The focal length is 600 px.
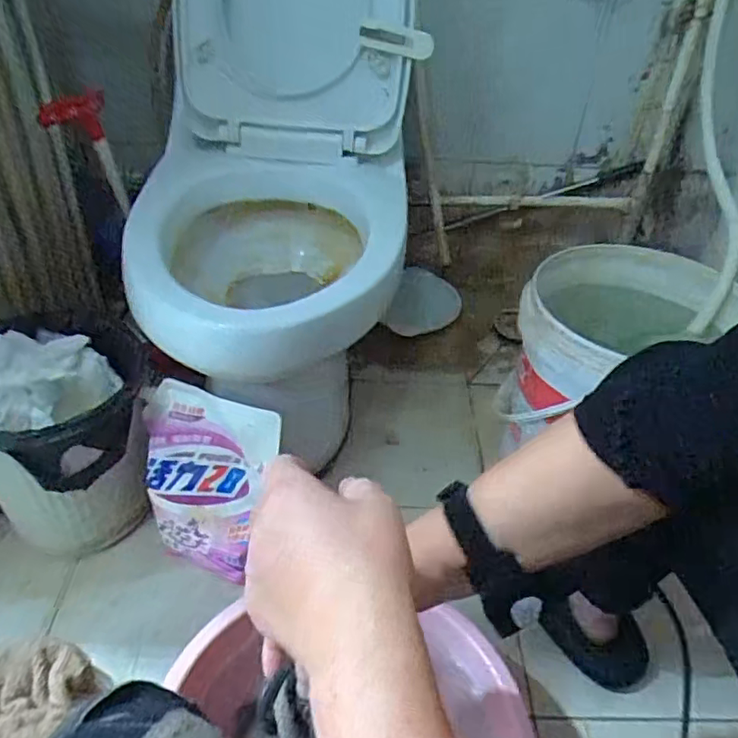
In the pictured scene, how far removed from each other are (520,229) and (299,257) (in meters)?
0.527

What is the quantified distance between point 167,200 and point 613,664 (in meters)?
0.993

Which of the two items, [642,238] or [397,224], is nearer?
[397,224]

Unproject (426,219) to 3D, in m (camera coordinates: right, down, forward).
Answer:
(0.117, -0.307, 1.236)

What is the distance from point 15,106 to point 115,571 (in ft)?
2.233

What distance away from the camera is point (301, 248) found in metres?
1.020

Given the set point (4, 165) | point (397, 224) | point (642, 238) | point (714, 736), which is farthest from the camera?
point (642, 238)

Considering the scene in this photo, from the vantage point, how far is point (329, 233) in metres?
1.024

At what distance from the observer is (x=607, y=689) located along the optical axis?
0.743 meters

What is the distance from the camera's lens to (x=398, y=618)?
0.240 meters

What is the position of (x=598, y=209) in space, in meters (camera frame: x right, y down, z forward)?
(0.476, -0.329, 1.249)

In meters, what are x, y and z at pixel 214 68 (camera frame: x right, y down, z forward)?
(-0.225, -0.438, 0.880)

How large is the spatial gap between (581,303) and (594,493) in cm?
60.7

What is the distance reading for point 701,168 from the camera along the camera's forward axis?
3.838ft

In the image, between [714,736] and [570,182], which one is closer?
[714,736]

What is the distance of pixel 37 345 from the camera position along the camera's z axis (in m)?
0.825

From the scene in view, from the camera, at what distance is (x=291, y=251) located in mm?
1017

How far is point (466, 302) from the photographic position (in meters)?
1.421

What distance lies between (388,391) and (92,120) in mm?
651

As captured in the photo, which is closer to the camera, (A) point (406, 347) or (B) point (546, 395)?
(B) point (546, 395)

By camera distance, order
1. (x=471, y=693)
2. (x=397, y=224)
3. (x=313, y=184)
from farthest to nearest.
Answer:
(x=397, y=224)
(x=313, y=184)
(x=471, y=693)

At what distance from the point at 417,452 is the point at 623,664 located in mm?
460

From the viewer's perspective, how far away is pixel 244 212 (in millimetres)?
956
